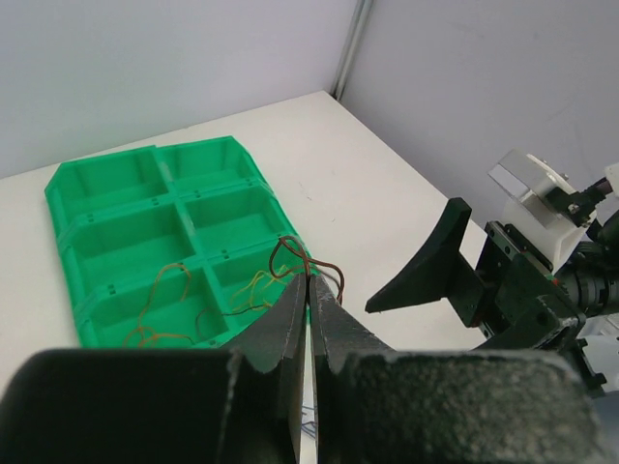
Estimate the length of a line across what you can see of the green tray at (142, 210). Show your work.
Actual size ≈ 34.1 cm
Opposite edges: (63, 269), (291, 226)
Size in the image = √((291 - 63)² + (269 - 226)²) = 232 px
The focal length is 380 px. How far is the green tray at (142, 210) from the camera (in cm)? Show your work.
Depth = focal length × actual size / size in the image = 380 × 34.1 / 232 = 55.9 cm
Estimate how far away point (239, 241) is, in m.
0.653
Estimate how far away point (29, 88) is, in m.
0.552
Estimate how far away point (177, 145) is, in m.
0.651
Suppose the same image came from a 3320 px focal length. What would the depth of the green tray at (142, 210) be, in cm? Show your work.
Depth = focal length × actual size / size in the image = 3320 × 34.1 / 232 = 488.0 cm
